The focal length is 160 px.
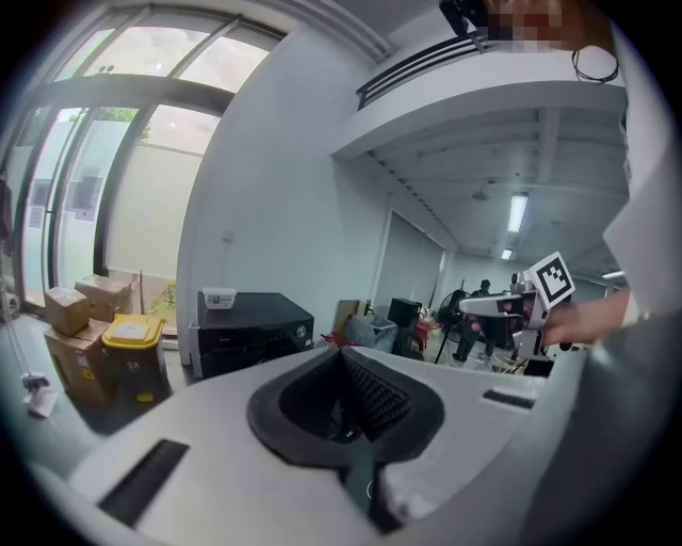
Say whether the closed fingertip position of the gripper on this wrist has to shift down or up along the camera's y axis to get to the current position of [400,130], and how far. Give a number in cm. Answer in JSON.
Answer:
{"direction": "up", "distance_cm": 117.1}

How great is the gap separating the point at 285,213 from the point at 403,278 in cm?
264.3

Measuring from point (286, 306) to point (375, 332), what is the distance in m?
1.218

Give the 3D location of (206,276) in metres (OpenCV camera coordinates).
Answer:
(-1.082, 0.073, 1.092)

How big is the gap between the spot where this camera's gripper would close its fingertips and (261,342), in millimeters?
744

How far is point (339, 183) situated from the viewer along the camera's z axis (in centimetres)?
174.4

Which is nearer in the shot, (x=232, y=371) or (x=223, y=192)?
(x=232, y=371)

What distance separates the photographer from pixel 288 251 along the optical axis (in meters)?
1.512

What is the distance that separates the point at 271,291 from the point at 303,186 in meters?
1.088

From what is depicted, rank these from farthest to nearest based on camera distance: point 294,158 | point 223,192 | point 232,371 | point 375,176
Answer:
point 375,176 > point 294,158 > point 223,192 > point 232,371

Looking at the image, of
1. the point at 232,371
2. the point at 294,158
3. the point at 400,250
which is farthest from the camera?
the point at 400,250

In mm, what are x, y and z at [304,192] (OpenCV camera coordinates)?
(-346, -758, 1507)

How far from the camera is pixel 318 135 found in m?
1.453

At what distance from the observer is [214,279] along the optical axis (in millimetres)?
1139

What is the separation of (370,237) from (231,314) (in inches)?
75.57

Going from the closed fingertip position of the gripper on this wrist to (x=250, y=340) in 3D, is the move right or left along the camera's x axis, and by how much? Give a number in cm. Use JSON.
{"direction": "left", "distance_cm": 40.6}

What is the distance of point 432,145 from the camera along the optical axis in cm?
132.2

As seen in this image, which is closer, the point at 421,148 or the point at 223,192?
the point at 223,192

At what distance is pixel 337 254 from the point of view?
1.890 meters

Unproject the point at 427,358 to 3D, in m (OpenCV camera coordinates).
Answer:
(1.678, 1.718, 2.560)

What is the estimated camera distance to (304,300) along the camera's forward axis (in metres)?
1.713

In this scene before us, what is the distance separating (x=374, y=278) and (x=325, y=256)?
0.952 meters

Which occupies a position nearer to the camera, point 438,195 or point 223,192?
point 223,192

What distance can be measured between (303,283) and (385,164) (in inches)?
76.13

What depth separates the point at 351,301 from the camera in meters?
2.122

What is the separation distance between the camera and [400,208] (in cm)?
263.3

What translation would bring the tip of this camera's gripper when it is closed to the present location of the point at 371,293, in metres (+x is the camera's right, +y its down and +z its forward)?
(0.486, 0.340, 2.274)
